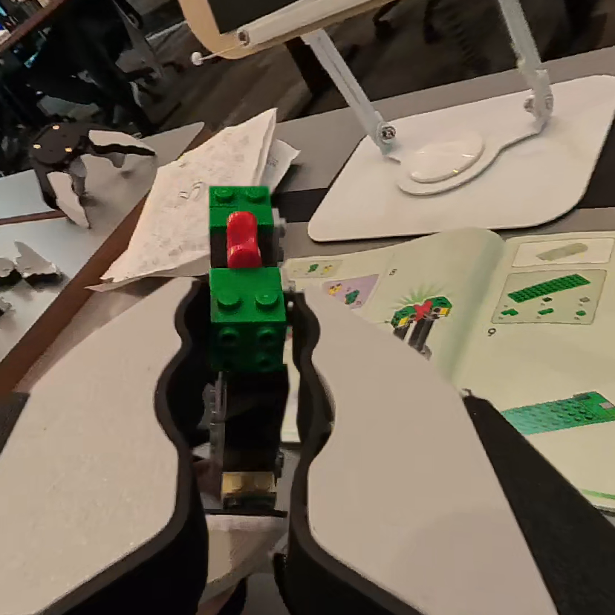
- Tell me the distance between the camera and the point at 579,246. Report lengths in cm.
- 38.2 cm
- Based on this photo, what's the distance between the point at 79,267 and the point at 114,114, in cm?
- 380.5 cm
- What's the depth of the point at 347,563 in this frame, in cm?
- 6.8 cm
- How much distance separates the camera from the point at 502,155, in cm?
- 48.5 cm
- Which is closest to the camera between the point at 114,114 and the point at 79,267?
- The point at 79,267
- Distance of the point at 440,307 from the lens, in cm?
- 38.3 cm
